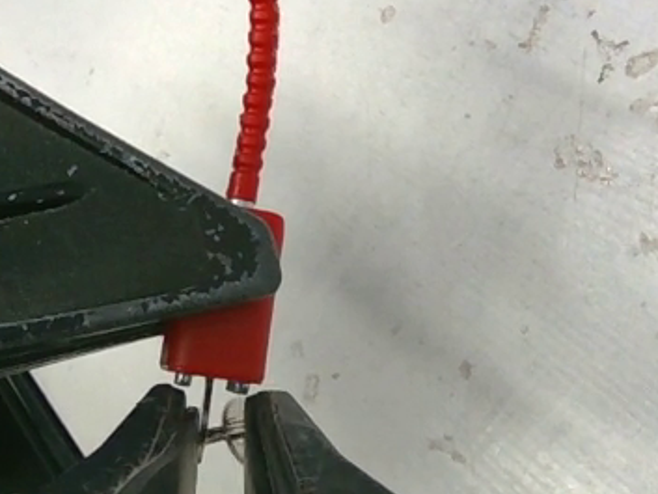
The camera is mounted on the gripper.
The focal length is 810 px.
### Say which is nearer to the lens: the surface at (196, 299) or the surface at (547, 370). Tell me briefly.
The surface at (196, 299) is nearer the lens.

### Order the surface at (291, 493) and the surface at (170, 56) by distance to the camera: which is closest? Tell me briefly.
The nearer one is the surface at (291, 493).

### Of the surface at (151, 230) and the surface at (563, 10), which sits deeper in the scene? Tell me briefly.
It would be the surface at (563, 10).

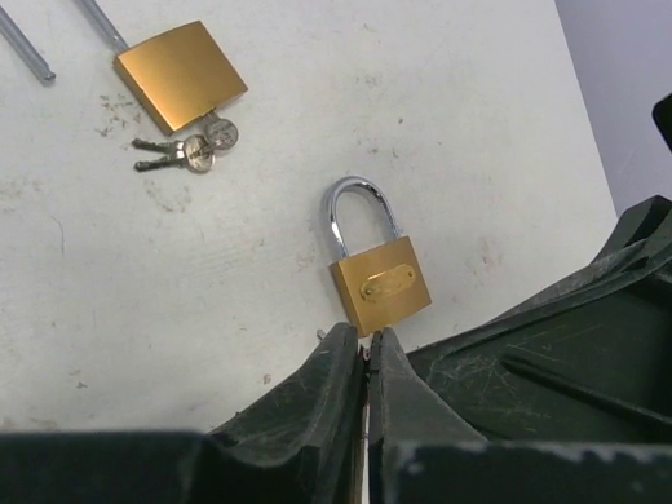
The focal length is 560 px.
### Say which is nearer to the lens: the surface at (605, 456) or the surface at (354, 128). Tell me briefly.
The surface at (605, 456) is nearer the lens.

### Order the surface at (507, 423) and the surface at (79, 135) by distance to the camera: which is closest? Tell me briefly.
The nearer one is the surface at (507, 423).

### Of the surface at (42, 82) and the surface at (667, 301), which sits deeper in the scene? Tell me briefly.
It would be the surface at (42, 82).

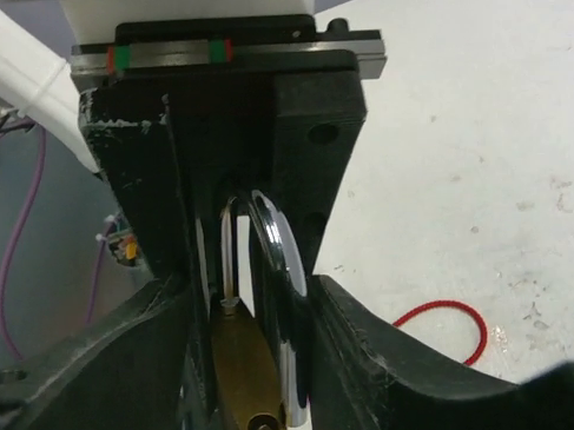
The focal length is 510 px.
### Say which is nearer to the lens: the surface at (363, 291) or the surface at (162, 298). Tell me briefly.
The surface at (162, 298) is nearer the lens.

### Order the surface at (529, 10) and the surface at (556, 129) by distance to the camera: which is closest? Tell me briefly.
The nearer one is the surface at (556, 129).

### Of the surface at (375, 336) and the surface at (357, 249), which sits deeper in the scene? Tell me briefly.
It would be the surface at (357, 249).

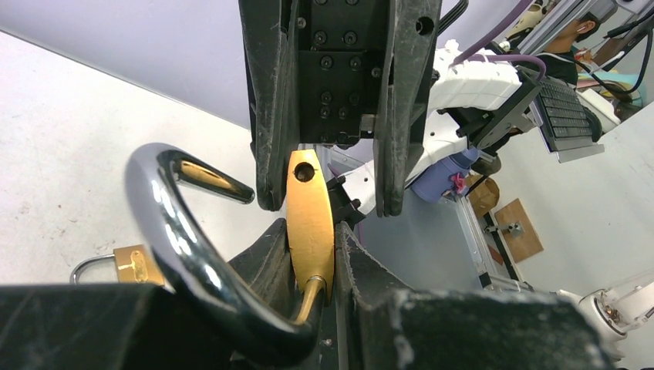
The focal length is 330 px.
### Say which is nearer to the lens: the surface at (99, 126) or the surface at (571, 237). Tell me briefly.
The surface at (99, 126) is nearer the lens.

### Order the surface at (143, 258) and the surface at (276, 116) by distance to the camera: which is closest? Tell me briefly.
The nearer one is the surface at (276, 116).

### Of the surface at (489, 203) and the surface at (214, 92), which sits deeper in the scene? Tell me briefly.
It would be the surface at (489, 203).

